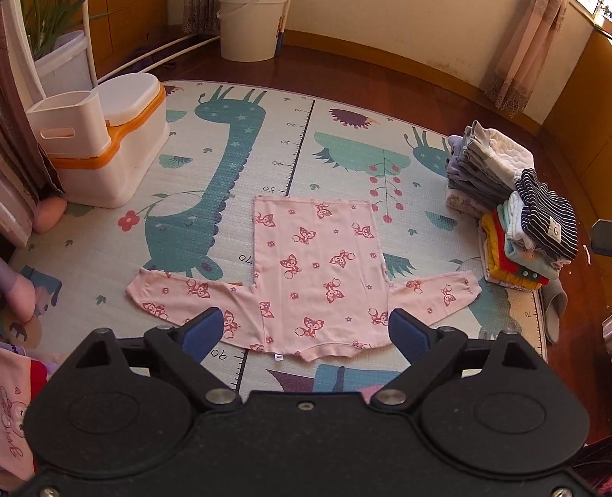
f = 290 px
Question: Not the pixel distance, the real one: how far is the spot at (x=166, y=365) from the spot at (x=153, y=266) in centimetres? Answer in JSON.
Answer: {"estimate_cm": 55.8}

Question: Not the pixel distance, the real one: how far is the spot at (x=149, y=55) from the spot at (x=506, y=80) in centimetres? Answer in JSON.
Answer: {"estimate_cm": 189.3}

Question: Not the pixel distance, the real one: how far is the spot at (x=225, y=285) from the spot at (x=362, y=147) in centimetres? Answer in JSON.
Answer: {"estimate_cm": 61.1}

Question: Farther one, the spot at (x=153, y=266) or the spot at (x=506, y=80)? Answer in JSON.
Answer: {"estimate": "spot at (x=506, y=80)"}

